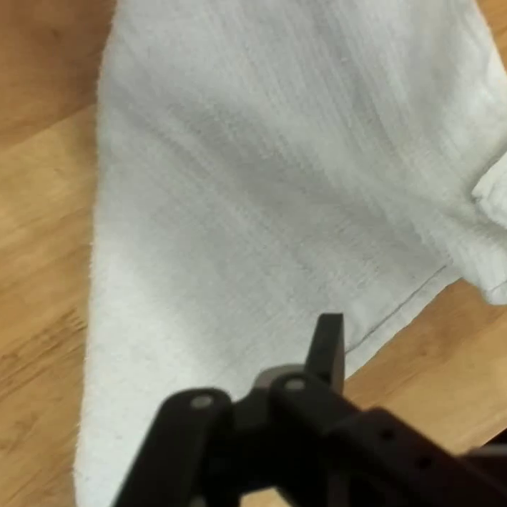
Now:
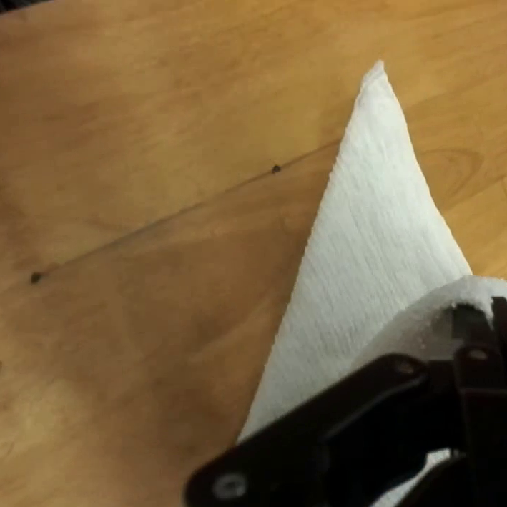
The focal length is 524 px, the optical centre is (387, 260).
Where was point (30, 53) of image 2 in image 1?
out of view
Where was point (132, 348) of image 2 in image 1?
out of view
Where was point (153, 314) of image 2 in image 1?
out of view
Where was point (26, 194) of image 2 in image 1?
out of view
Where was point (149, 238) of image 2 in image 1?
out of view
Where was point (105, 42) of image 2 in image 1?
out of view
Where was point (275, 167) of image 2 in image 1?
out of view
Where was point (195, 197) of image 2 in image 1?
out of view
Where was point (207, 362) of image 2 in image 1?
out of view
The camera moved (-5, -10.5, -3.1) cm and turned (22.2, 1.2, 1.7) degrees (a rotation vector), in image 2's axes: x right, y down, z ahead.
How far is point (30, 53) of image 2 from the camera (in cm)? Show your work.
Same point in image 1: out of view, so can't triangulate
Depth ≈ 29.5 cm
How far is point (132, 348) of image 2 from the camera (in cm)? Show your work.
Same point in image 1: out of view, so can't triangulate
Depth ≈ 28.9 cm
